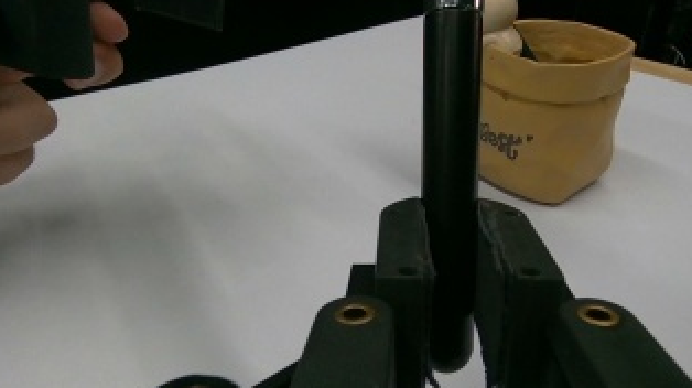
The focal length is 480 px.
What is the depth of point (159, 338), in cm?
19.1
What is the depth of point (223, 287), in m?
0.21
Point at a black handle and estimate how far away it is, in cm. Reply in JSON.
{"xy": [448, 157], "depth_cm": 8.5}
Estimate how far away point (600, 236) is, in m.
0.23
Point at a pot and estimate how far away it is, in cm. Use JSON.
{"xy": [545, 106], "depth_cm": 22.6}
